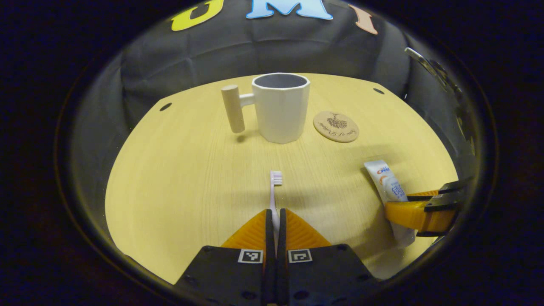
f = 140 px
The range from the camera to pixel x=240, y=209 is one hundred sixty millimetres.
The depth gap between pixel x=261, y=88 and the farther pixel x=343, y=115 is one hundred ten millimetres.
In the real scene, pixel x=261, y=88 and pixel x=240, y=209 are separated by one hundred eighty-one millimetres, point to point.
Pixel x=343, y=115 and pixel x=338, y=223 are two hundred forty-eight millimetres apart.
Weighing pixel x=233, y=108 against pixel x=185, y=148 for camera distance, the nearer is pixel x=233, y=108.
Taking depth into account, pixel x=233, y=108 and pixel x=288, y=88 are eighty-three millimetres apart.
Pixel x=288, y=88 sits one hundred forty-six millimetres from the camera.
